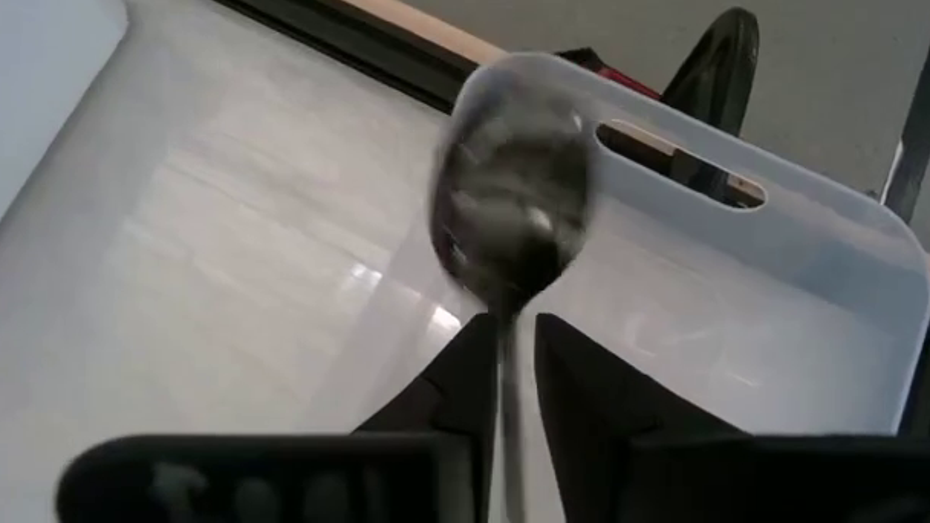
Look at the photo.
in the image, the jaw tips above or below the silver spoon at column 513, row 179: Below
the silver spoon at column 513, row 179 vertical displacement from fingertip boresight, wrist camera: Up 30 millimetres
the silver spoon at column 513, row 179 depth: 120 millimetres
